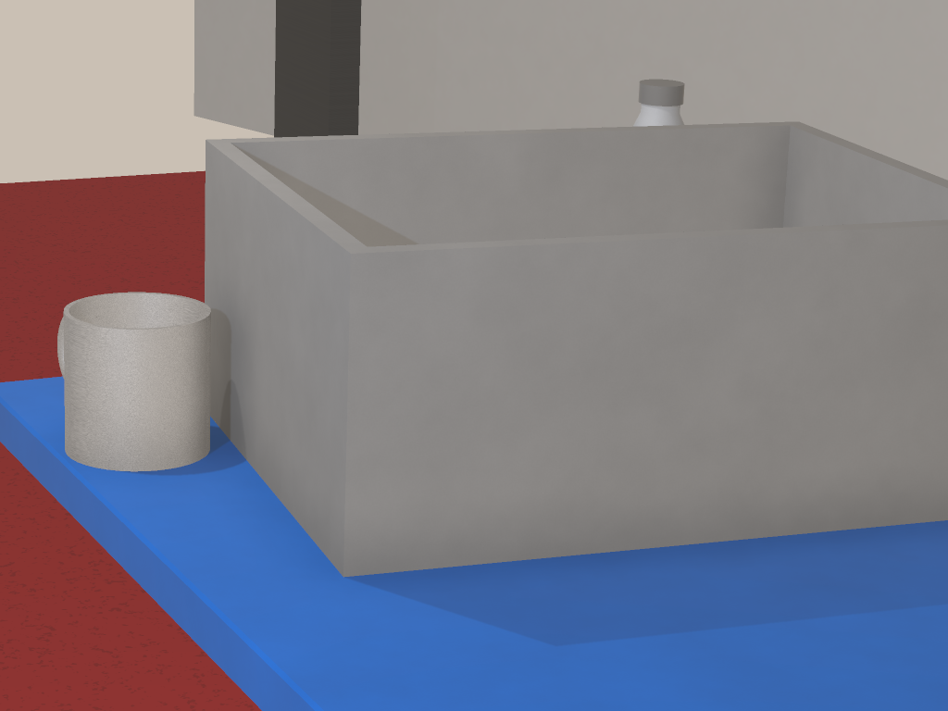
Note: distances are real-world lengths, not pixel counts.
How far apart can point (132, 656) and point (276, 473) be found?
1915mm

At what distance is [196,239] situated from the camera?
18.160 feet

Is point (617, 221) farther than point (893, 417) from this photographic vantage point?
Yes

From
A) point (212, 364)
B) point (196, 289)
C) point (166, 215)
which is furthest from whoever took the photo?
point (166, 215)

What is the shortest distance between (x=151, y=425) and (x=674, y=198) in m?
0.391

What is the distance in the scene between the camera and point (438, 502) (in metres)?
1.248

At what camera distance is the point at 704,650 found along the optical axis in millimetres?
1164

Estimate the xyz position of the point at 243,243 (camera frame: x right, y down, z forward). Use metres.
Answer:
(-0.132, -0.064, 1.392)

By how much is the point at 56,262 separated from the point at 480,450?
4.139 metres

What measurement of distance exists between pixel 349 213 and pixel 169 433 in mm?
196

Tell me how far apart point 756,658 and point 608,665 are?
0.239 feet

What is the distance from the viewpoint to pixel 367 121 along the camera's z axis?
21.265 feet

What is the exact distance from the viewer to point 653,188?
1.562 metres

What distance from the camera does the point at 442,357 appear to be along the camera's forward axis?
4.023ft

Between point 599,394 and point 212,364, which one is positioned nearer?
point 599,394

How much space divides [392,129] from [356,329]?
5.239 metres

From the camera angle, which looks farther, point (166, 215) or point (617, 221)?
point (166, 215)

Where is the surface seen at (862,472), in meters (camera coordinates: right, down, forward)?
(0.213, 0.064, 1.331)

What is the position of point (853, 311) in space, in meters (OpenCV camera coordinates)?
(0.203, -0.024, 1.301)

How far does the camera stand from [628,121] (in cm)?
579.3

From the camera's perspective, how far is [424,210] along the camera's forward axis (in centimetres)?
151.3

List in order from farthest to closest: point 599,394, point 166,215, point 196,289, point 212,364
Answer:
point 166,215 > point 196,289 > point 212,364 > point 599,394

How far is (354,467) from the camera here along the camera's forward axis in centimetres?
122.6
